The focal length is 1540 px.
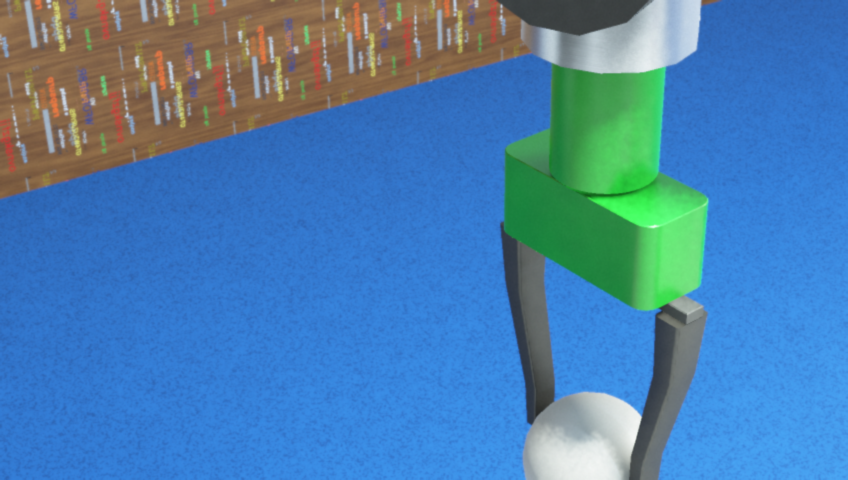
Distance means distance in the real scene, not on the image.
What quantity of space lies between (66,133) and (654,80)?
2.827m

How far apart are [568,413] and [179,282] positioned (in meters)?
2.319

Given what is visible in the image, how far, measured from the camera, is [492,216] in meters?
3.198

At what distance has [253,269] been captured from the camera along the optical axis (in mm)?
3040

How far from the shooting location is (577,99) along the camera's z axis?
64.6 cm

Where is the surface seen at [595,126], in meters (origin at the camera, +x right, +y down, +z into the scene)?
(0.072, -0.048, 0.648)

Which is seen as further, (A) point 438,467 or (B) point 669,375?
(A) point 438,467

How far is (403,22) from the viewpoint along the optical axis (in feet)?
12.029

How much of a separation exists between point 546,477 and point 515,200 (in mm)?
139

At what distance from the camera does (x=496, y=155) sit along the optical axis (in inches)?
135.17

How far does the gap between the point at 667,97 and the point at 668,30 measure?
3101 mm

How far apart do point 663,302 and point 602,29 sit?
138mm

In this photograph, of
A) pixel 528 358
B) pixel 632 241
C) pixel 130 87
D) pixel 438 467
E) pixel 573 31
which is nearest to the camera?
pixel 573 31

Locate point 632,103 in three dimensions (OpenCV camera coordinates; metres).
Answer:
(0.087, -0.057, 0.643)

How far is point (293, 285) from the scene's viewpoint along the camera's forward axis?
2985 millimetres

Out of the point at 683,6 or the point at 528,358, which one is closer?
the point at 683,6

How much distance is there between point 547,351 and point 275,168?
2.669 metres

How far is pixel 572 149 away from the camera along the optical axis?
0.659m

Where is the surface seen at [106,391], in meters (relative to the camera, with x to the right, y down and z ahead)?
(-0.557, 0.266, 2.699)

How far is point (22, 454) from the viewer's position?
2552mm

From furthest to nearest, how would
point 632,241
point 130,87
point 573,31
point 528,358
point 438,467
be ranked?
point 130,87 → point 438,467 → point 528,358 → point 632,241 → point 573,31

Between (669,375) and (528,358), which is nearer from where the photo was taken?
(669,375)

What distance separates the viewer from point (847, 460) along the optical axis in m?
2.488
